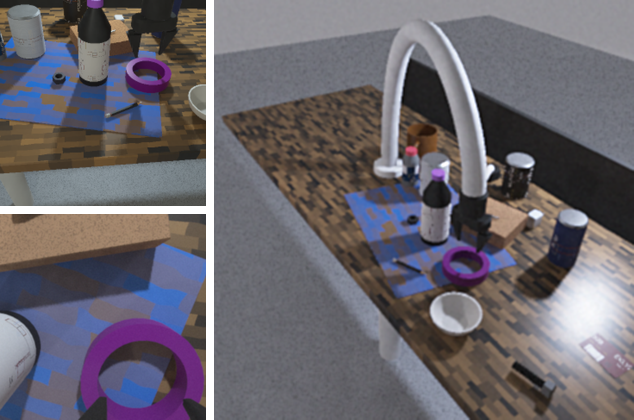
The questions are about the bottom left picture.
The approach depth from the fingertips to the roll of tape is about 3.5 centimeters.
Judging by the wrist camera, the tool tip reaches alignment with the roll of tape by moving up.
